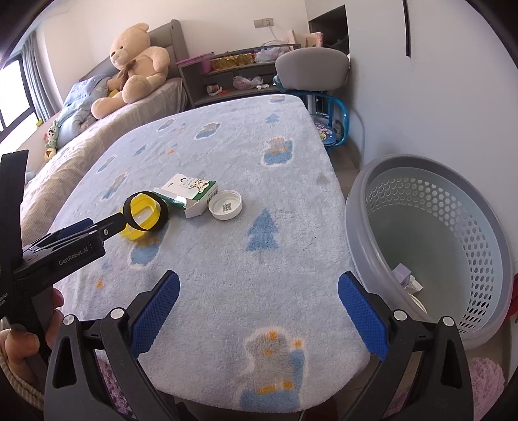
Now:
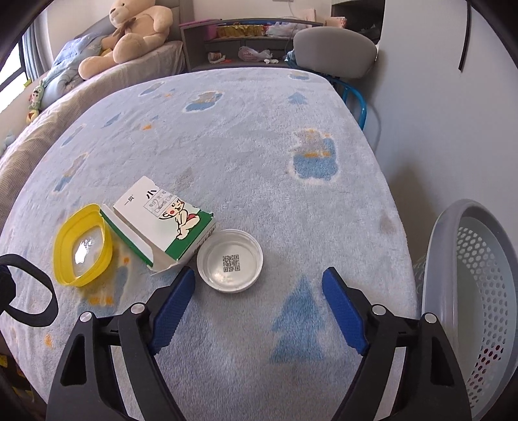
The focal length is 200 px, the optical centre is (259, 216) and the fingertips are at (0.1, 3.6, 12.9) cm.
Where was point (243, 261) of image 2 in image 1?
[233, 205]
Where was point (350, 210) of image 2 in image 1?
[297, 175]
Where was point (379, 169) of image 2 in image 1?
[325, 152]
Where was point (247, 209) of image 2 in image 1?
[236, 183]
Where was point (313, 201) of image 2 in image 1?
[273, 175]
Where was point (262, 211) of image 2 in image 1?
[244, 183]
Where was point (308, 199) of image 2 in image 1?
[270, 174]
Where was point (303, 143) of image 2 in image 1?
[271, 146]
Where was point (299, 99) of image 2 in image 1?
[273, 119]
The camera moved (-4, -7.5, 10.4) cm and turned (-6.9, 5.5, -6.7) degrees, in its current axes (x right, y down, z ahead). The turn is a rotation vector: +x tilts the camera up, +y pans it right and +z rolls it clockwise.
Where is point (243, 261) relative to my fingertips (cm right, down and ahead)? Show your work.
Same point in image 1: (233, 205)
Lens distortion: small
With the camera's turn undone = (233, 205) rotated by (6.9, -5.5, 6.7) degrees = (216, 176)
Disparity in y = 176 - 261 = -85 px
Pixels from centre = 176 - 216 = -40 px
Depth = (focal length × move down - pixels from centre × move ahead) / disparity = (200 × (-7.5) - (-40) × 10.4) / (-85) = (-1500 - (-416)) / (-85) = -1084 / (-85) = 12.8 cm
Right of the camera = (x - centre x) × depth / focal length = (243 - 259) × 12.8 / 200 = -1.0 cm
Down from the camera = (y - centre y) × depth / focal length = (261 - 216) × 12.8 / 200 = 2.9 cm
From the fingertips = (right, down, depth) - fingertips = (-1.0, 2.9, 12.8) - (0.1, 3.6, 12.9) = (-1.1, -0.7, -0.1) cm
Between the fingers? yes
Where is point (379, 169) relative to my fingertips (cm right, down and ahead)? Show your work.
Same point in image 1: (325, 152)
Lens distortion: too large to triangulate
Depth ≈ 17.7 cm
Right of the camera ≈ 12.6 cm
Down from the camera ≈ -5.0 cm
From the fingertips = (right, down, depth) - fingertips = (12.6, -5.0, 17.7) - (0.1, 3.6, 12.9) = (12.5, -8.6, 4.8) cm
Between the fingers? no
